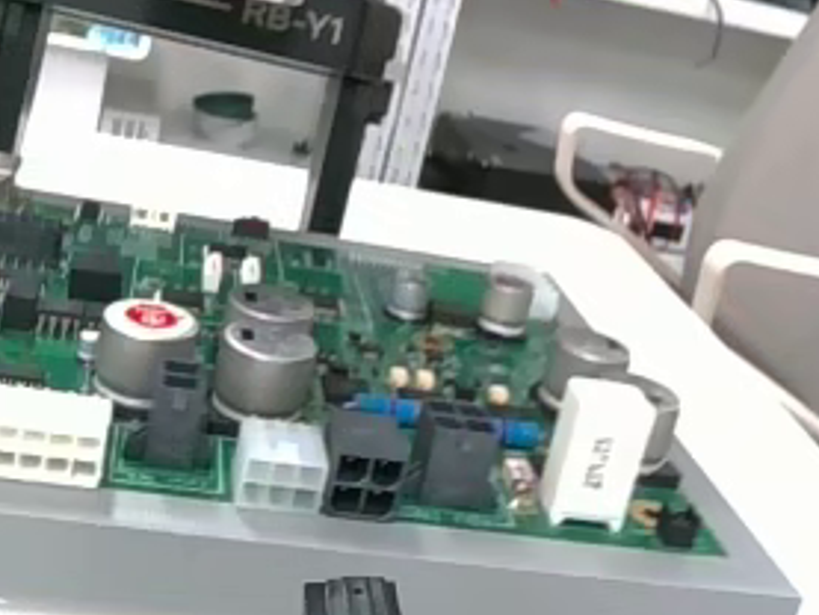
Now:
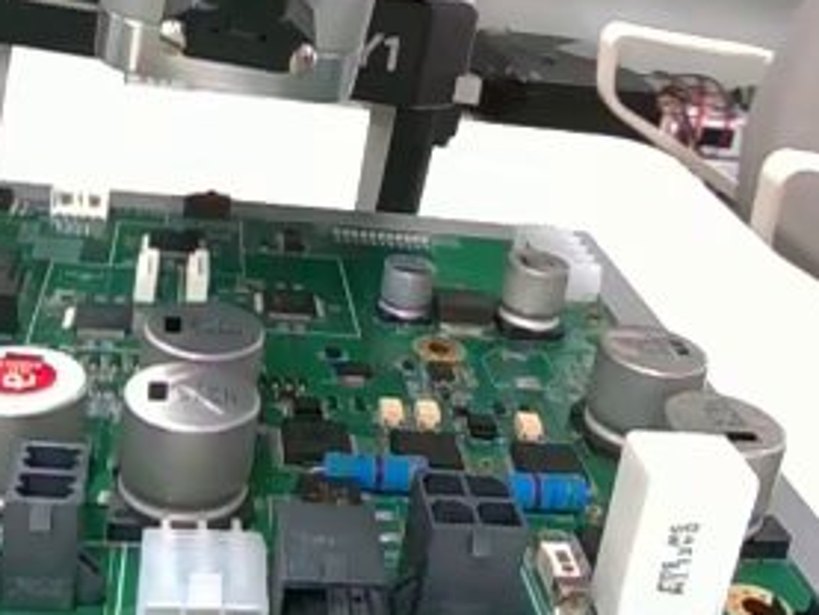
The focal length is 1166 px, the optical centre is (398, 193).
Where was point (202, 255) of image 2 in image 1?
[253, 261]
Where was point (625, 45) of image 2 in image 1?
[583, 136]
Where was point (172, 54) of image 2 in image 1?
moved
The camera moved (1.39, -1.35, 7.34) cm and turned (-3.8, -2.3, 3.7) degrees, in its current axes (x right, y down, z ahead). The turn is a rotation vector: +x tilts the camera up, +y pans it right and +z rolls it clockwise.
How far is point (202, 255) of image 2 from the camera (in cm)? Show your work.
In image 1: (253, 261)
Lens distortion: small
Without the rotation = (253, 261) rotated by (3.8, 2.3, -3.7) degrees = (303, 191)
Parallax in x = 303 - 202 = 101 px
Pixels from centre = 303 - 398 = -95 px
Depth = (focal length * move right - pixels from centre * move ahead) / parallax = (1166 * 1.39 - (-95) * 7.34) / 101 = (1620.74 - (-697.3)) / 101 = 2318.04 / 101 = 23.0 cm
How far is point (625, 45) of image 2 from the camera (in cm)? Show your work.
In image 1: (583, 136)
Lens distortion: small
Without the rotation = (583, 136) rotated by (3.8, 2.3, -3.7) degrees = (626, 44)
Parallax in x = 626 - 625 = 1 px, too small to triangulate
Depth by eye ~ 165.2 cm
